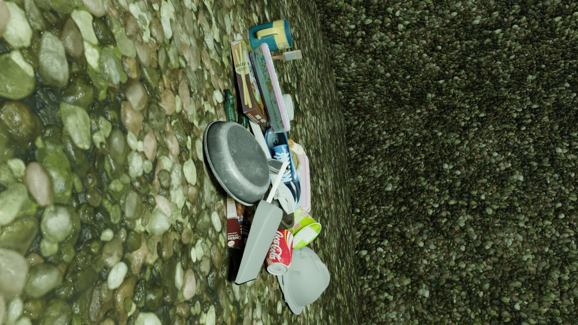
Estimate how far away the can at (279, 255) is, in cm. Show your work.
Edges: (286, 229), (274, 275)
Real size ≈ 11.7 cm
Size in pixels = √((286 - 274)² + (275 - 229)²) = 48 px
Focal length ≈ 410 px
Depth = focal length × real size / size in pixels = 410 × 11.7 / 48 = 99.9 cm
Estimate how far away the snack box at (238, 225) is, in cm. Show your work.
Edges: (230, 196), (229, 248)
Real size ≈ 10.5 cm
Size in pixels = √((230 - 229)² + (248 - 196)²) = 52 px
Depth = focal length × real size / size in pixels = 410 × 10.5 / 52 = 82.8 cm
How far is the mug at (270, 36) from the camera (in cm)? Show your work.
Edges: (250, 41), (290, 32)
Real size ≈ 11.8 cm
Size in pixels = √((290 - 250)² + (41 - 32)²) = 41 px
Depth = focal length × real size / size in pixels = 410 × 11.8 / 41 = 118.0 cm
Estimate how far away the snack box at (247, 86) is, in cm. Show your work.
Edges: (234, 40), (257, 124)
Real size ≈ 21.4 cm
Size in pixels = √((257 - 234)² + (124 - 40)²) = 87 px
Depth = focal length × real size / size in pixels = 410 × 21.4 / 87 = 100.9 cm
